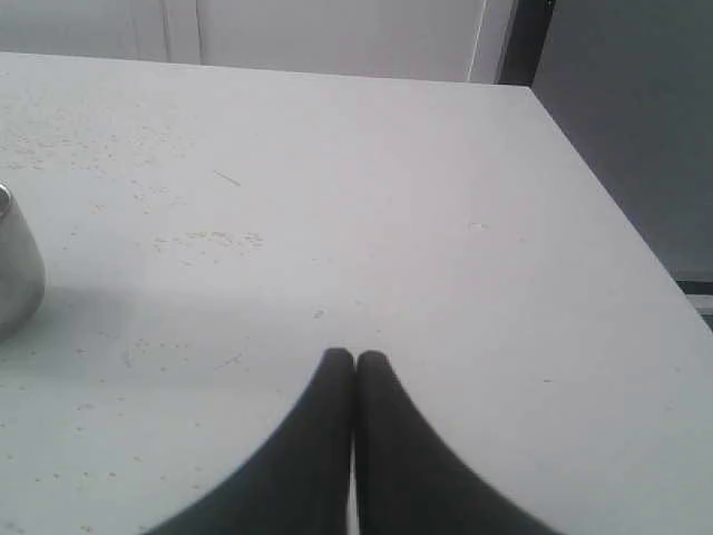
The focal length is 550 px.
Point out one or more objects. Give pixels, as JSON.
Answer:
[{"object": "cup", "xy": [17, 273]}]

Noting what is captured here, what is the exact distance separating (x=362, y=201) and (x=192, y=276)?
0.155 m

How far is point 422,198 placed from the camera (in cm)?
46.3

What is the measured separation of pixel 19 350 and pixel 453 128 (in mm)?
431

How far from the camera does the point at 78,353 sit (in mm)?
319

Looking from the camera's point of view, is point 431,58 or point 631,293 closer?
point 631,293

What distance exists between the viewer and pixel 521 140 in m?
0.555

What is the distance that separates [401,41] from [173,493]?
891 mm

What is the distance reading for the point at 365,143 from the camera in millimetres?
543

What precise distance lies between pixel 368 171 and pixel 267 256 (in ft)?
0.488

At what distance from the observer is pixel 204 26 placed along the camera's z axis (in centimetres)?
95.3

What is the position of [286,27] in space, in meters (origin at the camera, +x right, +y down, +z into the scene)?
(-0.121, -0.382, 0.969)

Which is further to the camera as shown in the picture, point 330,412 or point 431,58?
point 431,58

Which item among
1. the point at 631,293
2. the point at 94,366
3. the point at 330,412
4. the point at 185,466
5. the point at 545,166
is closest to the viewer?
the point at 330,412

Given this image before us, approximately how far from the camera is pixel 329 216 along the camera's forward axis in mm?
438

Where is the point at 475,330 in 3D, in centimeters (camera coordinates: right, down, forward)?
(7.4, 5.3, 34.2)

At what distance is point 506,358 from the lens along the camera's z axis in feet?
1.065

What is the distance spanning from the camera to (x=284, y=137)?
0.547 m
